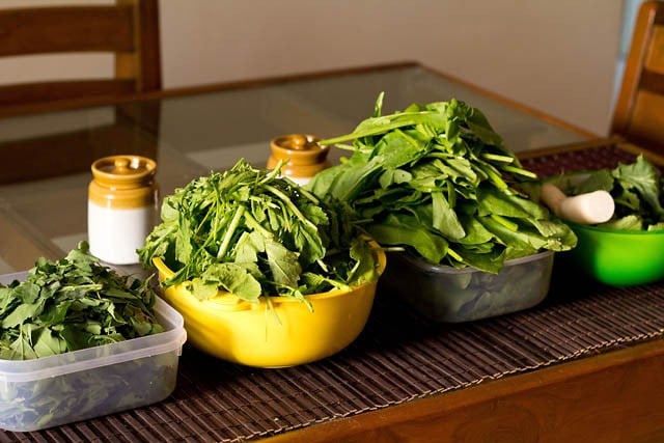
Tell me how far it is between the jar lid seen at <123, 171> and the yellow plastic bowl seen at <273, 323>. In meters, please.
0.35

How far does the camera sit from the jar lid seen at <123, 171>? In meters, please.
2.14

Depth estimate for the yellow plastic bowl seen at <273, 323>, please. In meters, please.
1.91

What is the depth value of point <458, 353>? In meters, please.
2.01

does the camera sit more than 3.9 m from the ceramic jar with yellow lid seen at <121, 206>
Return a boolean.
false

I want to know how far the clear plastic container seen at <468, 286> is from the ceramic jar with yellow lid seen at <121, 206>. In meters, please.
0.44

